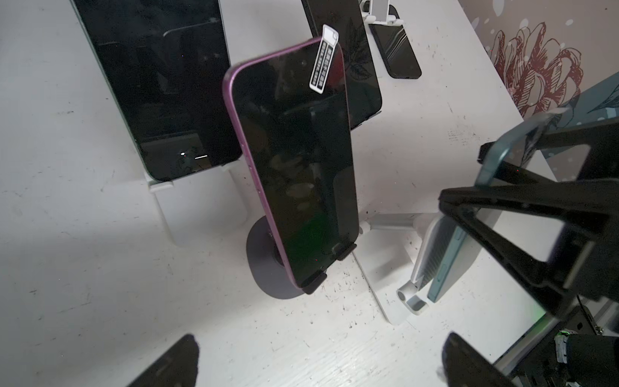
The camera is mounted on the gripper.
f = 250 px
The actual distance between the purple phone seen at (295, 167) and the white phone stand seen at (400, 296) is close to 16.8 cm.
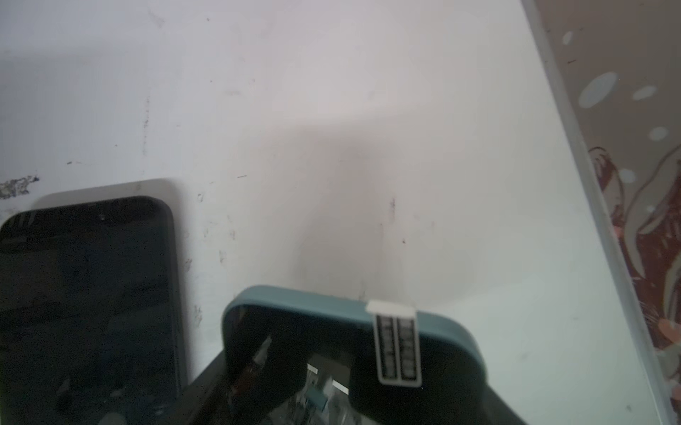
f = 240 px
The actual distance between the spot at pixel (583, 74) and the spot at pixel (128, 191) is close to 36.0 cm.
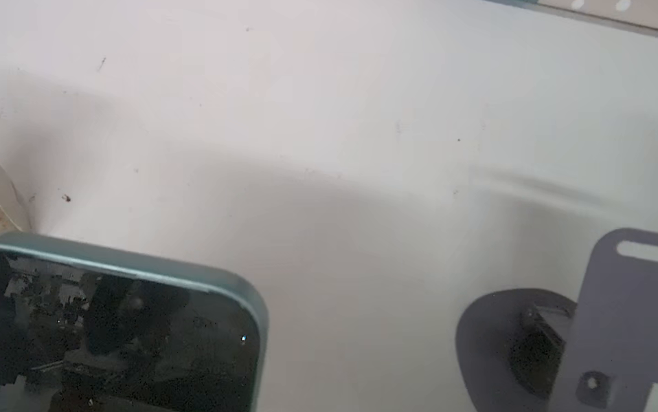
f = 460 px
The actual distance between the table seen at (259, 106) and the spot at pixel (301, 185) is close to 6.7 cm.
